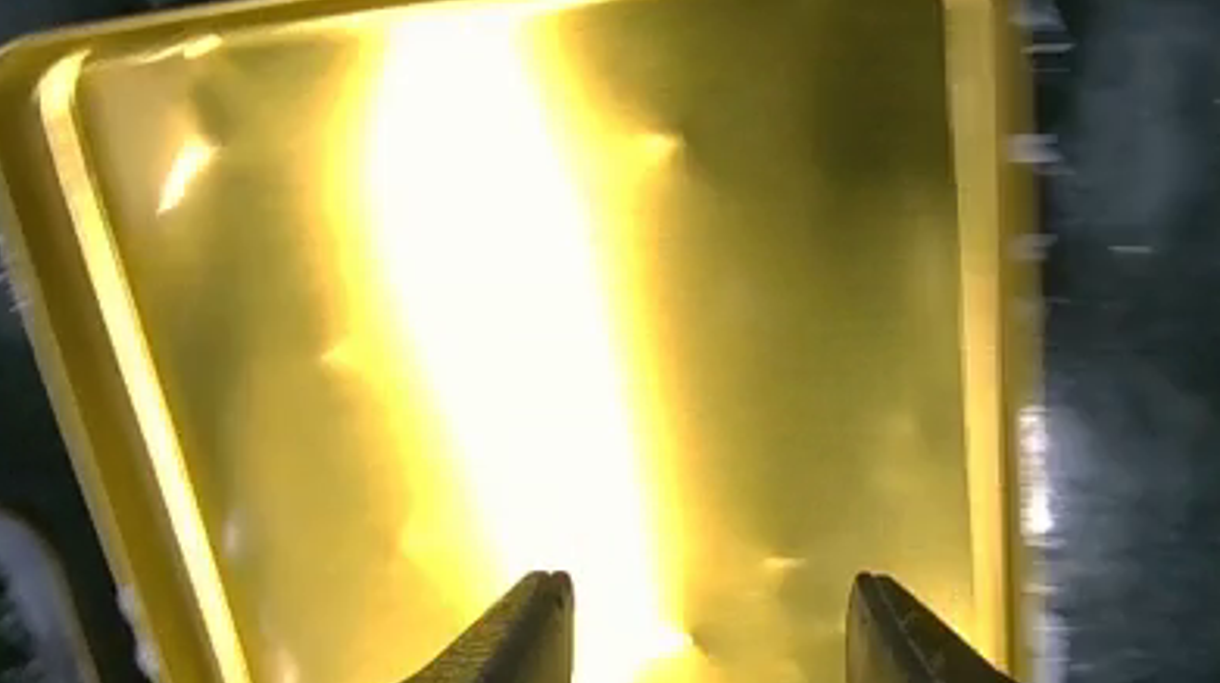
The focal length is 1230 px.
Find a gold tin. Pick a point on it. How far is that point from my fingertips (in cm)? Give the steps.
Where the fingertips would meet: pixel (705, 606), depth: about 14.9 cm
Gold tin: pixel (441, 285), depth: about 22.4 cm
Ahead = object depth - fingertip depth = 22.4 - 14.9 = 7.5 cm
Right of the fingertips: about -4.9 cm
Down from the fingertips: about -4.9 cm
Straight-line distance = sqrt(ahead^2 + right^2 + down^2) = sqrt(7.5^2 + (-4.9)^2 + (-4.9)^2) = 10.2 cm
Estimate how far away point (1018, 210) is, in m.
0.20
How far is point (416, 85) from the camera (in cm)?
21.0
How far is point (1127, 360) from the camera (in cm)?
21.1
